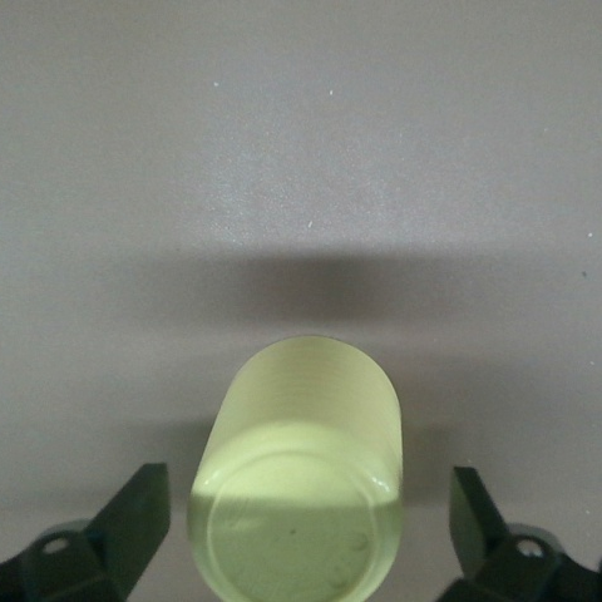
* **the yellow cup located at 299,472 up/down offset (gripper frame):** 0.022 metres up
